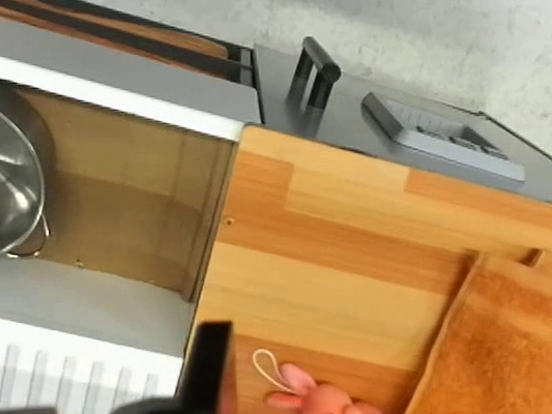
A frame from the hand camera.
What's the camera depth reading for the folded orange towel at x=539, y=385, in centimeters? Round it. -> 48
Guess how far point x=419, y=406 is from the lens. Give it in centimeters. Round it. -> 49
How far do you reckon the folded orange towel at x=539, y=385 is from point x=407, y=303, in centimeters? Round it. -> 10
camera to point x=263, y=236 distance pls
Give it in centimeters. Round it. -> 48
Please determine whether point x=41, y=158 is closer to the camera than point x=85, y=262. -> yes
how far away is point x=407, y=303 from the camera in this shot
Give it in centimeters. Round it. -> 49
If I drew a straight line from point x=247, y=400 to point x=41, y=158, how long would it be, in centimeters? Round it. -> 21
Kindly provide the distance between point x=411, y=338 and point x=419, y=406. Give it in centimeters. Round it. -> 4
